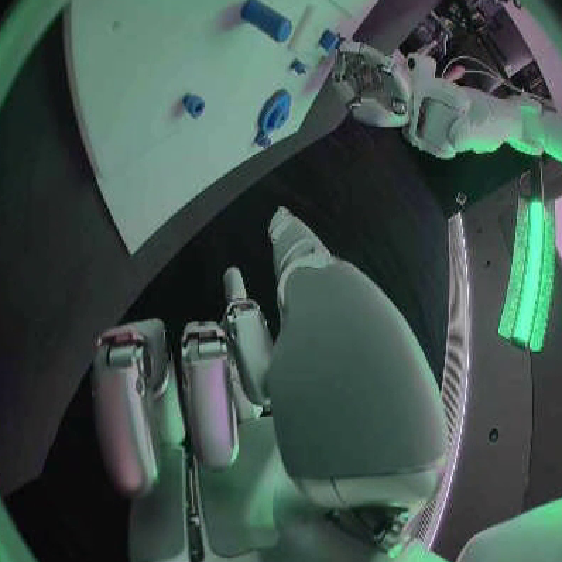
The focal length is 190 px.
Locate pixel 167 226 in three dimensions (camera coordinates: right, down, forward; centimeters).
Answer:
(-17.3, -6.9, 25.9)

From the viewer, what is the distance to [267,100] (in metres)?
0.217

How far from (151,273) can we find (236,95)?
0.230 metres

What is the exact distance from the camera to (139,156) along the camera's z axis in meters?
0.122

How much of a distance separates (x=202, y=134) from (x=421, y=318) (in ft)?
5.640

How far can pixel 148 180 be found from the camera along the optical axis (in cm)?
15.1

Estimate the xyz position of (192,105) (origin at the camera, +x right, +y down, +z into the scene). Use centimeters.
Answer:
(-6.6, -10.7, 11.3)

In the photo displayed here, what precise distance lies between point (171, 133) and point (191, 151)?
1.62 inches

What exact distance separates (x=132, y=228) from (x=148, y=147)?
3.09 inches

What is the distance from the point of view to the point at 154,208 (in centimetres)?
18.6

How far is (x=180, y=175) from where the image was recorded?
0.624ft

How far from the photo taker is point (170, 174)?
0.570ft

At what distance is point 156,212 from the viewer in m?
0.193

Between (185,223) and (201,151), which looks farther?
(185,223)

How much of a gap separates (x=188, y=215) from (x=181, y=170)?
11.4cm

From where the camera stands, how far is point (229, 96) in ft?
0.534

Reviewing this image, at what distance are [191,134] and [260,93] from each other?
100 millimetres

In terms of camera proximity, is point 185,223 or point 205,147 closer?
point 205,147

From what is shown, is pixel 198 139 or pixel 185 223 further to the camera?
pixel 185 223

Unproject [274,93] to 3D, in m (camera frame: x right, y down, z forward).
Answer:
(-0.011, -0.205, 0.215)

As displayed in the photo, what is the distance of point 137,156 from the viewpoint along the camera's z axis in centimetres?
12.1
